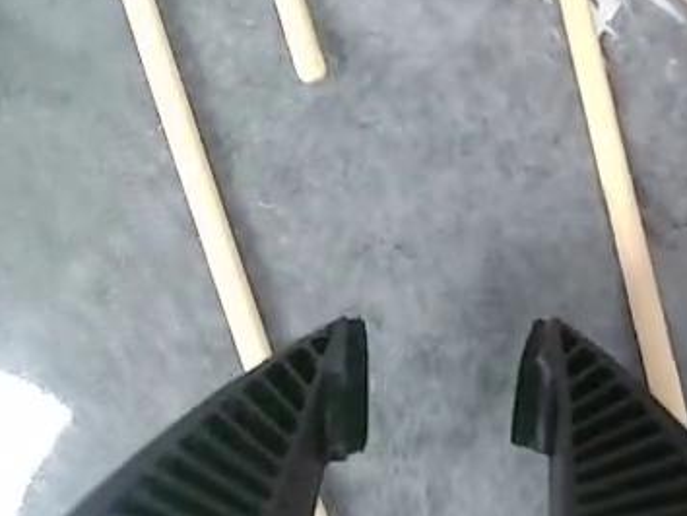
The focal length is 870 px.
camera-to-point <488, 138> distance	17 cm
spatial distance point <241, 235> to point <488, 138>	5 cm
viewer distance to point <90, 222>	18 cm
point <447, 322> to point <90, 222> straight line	7 cm
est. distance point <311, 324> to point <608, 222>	6 cm
